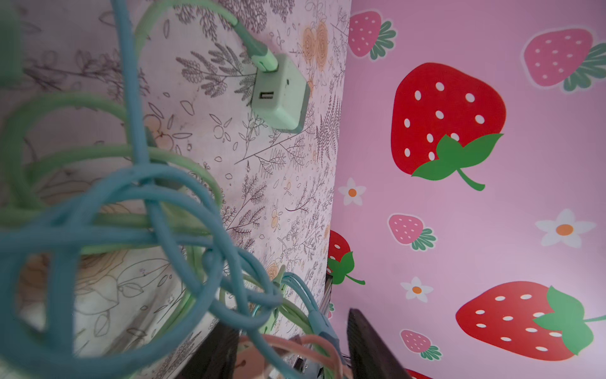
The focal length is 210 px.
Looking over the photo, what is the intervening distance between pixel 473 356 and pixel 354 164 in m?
0.49

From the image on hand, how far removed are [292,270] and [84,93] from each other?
27.2cm

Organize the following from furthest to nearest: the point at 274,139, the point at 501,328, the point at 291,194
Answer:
the point at 501,328 → the point at 291,194 → the point at 274,139

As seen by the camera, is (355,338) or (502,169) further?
(502,169)

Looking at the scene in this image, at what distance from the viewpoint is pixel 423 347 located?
0.53 meters

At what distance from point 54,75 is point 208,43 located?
0.235 feet

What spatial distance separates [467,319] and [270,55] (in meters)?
0.60

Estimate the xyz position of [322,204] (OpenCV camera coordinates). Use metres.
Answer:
(0.051, 0.009, 0.378)

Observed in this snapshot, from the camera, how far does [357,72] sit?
408mm

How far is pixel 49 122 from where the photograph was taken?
7.0 centimetres

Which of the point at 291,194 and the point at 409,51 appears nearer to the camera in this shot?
the point at 291,194

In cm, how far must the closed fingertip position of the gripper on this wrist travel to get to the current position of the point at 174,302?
8.0

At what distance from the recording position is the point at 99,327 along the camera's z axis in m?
0.09

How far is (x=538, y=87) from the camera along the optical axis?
30.8 centimetres

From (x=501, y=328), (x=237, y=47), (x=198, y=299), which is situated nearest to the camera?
(x=198, y=299)

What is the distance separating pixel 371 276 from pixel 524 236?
29.0cm

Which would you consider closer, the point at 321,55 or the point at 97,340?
the point at 97,340

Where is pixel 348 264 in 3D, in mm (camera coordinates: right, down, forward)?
(143, 161, 554)

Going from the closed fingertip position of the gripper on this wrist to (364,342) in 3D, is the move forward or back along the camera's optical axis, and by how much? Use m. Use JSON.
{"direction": "back", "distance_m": 0.023}

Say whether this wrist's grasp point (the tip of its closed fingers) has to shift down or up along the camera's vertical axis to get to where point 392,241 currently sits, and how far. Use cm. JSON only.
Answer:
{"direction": "down", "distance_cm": 3.9}

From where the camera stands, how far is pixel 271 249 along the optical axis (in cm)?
23.2

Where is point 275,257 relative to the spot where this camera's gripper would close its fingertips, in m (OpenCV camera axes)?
(-0.021, 0.012, 0.150)

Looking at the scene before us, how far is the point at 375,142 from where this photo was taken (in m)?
0.43

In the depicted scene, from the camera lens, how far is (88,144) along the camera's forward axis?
80 millimetres

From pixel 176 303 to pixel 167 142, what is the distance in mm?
90

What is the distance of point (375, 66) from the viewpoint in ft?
1.28

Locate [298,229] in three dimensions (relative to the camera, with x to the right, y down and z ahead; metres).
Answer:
(0.006, 0.039, 0.292)
